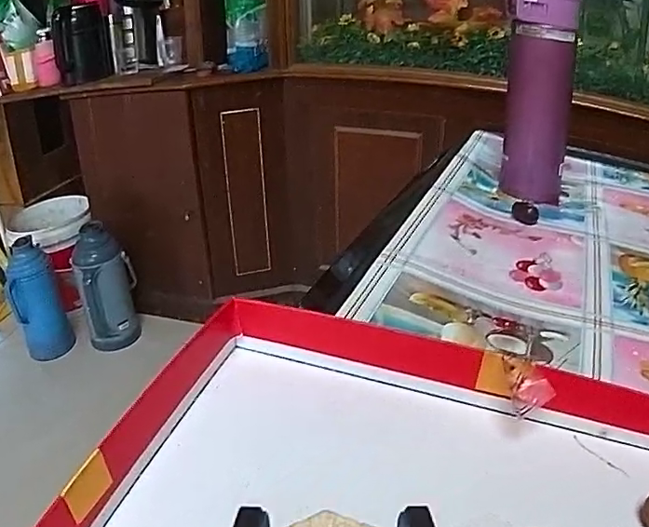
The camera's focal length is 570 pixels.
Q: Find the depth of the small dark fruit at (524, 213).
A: ~0.479 m
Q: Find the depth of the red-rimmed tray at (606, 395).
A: ~0.237 m
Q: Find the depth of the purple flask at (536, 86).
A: ~0.486 m
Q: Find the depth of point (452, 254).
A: ~0.410 m
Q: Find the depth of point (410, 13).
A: ~1.313 m
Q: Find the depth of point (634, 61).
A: ~1.192 m
